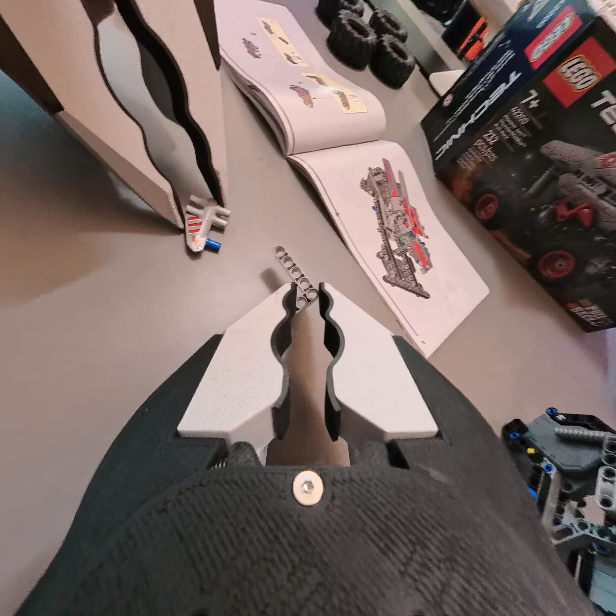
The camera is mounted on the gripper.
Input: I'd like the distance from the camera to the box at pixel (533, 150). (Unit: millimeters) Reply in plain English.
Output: In this image, the depth of the box at pixel (533, 150) is roughly 235 millimeters.
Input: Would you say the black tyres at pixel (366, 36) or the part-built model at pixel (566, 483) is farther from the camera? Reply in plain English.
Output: Of the two, the black tyres at pixel (366, 36) and the part-built model at pixel (566, 483), the farther is the black tyres.
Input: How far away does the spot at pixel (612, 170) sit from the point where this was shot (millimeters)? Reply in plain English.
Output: In camera coordinates, the spot at pixel (612, 170) has a depth of 215 millimeters.
